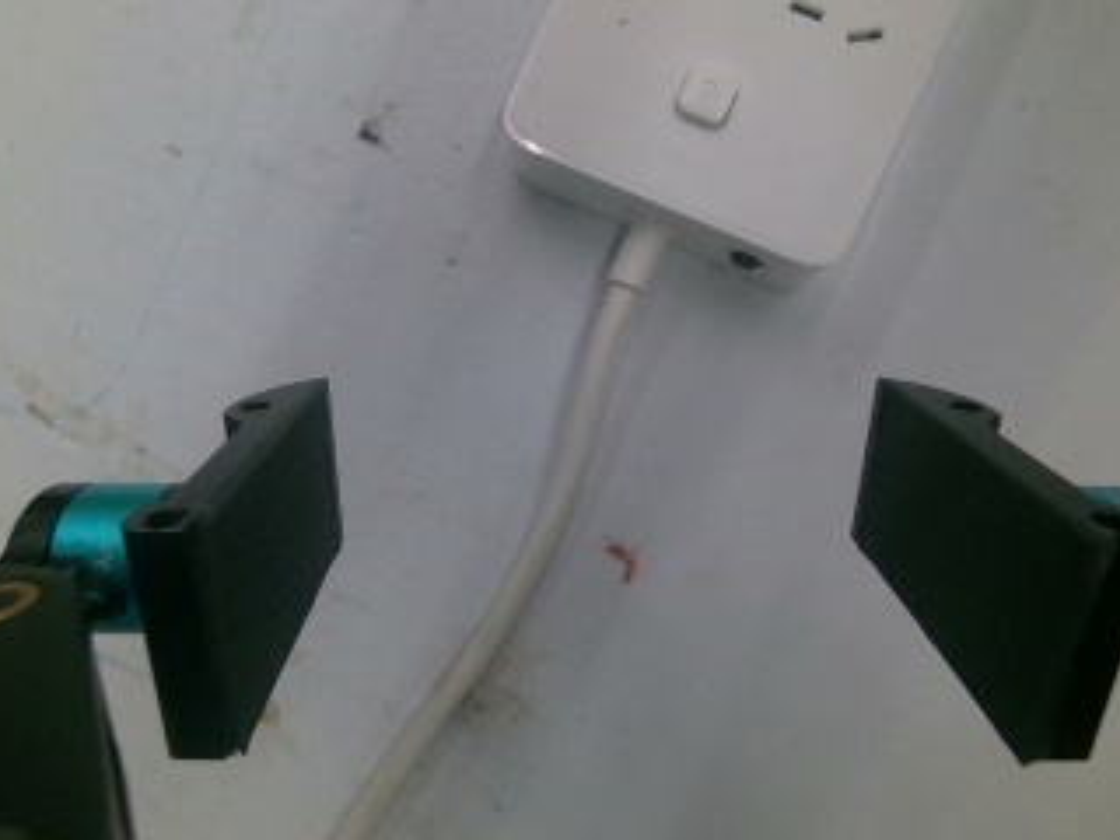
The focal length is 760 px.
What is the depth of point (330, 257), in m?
0.212
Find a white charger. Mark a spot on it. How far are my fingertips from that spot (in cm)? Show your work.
Where the fingertips would meet: pixel (597, 470), depth ~ 11.4 cm
White charger: pixel (708, 113), depth ~ 17.0 cm
Forward = object depth - fingertip depth = 17.0 - 11.4 = 5.6 cm
Right of the fingertips ~ 3.0 cm
Down from the fingertips ~ -7.6 cm
Distance = sqrt(forward**2 + right**2 + down**2) = sqrt(5.6**2 + 3.0**2 + (-7.6)**2) = 9.9 cm
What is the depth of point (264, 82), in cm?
21.4
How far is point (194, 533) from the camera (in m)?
0.072
